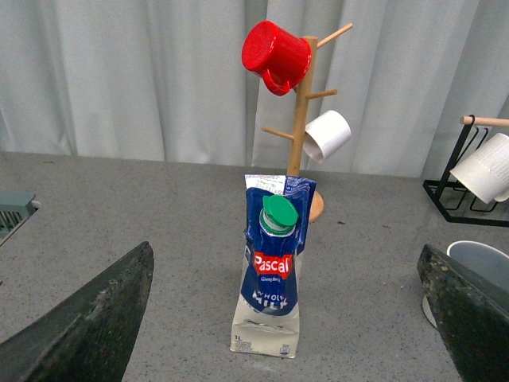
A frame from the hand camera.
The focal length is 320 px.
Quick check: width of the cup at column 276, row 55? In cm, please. Best guess: 9.2 cm.
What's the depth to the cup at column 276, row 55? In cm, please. Somewhere near 40.1 cm.
